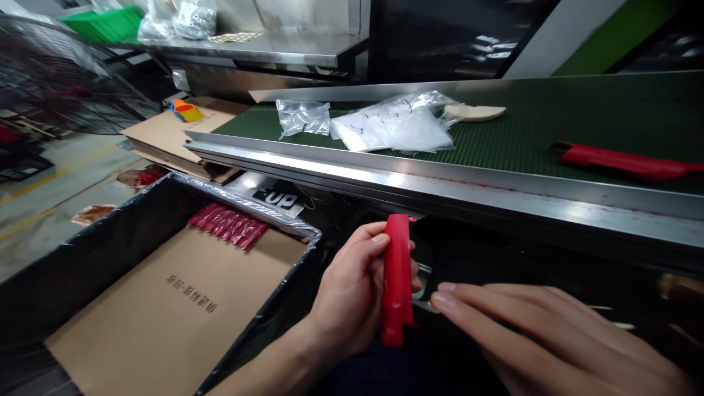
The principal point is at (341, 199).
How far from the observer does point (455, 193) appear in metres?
0.237

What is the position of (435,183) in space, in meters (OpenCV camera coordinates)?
(0.136, -0.031, 0.253)

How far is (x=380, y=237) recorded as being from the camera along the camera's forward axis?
155 millimetres

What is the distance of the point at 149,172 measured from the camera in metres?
1.057

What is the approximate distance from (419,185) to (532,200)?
5.02 inches

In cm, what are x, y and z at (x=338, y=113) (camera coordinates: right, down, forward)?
(-0.8, -29.9, 45.7)

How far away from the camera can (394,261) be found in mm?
146

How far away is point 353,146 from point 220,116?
31.77 inches

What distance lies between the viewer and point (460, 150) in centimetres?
29.5

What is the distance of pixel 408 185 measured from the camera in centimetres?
26.0

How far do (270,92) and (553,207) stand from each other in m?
0.871

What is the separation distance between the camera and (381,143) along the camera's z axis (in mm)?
323

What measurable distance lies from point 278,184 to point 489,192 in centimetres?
60.7

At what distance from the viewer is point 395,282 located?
0.452 ft

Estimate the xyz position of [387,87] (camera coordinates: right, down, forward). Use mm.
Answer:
(129, -415, 490)

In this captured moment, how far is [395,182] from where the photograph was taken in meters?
0.269

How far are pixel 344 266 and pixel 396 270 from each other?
0.043m
